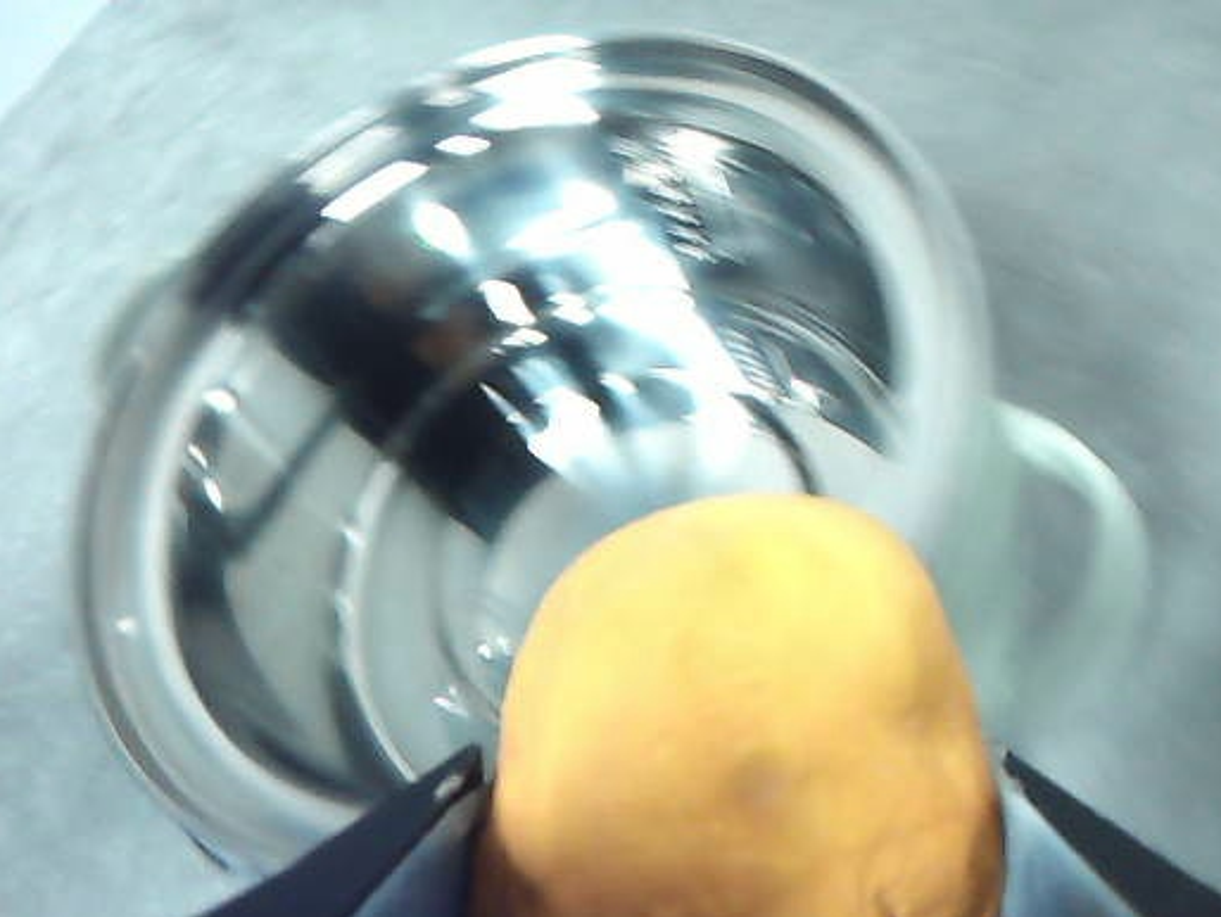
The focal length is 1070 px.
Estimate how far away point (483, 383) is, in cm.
36.7
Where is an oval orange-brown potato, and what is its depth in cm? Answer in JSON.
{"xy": [739, 849], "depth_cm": 9.8}
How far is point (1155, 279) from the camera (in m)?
0.39
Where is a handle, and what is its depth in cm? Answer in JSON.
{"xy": [1091, 630], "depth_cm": 34.0}
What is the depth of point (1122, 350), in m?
0.38
